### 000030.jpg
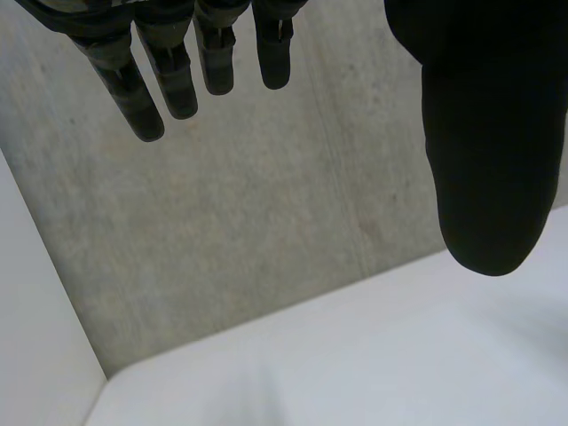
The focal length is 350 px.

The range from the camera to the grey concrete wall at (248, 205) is 68.8 cm.
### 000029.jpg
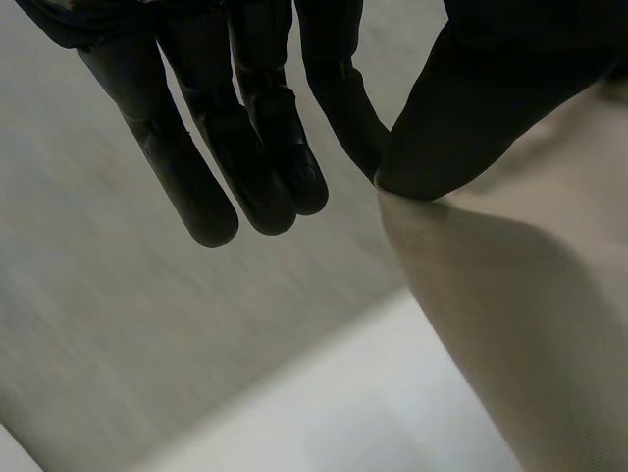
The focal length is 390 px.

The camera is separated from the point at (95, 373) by 57.4 cm.
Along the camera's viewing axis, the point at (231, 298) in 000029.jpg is 60.3 cm out.
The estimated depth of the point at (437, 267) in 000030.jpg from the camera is 70.1 cm.
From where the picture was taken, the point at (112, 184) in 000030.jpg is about 63.9 cm away.
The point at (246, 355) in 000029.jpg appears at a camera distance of 61.7 cm.
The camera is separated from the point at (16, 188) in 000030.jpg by 60.4 cm.
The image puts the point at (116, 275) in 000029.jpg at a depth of 56.6 cm.
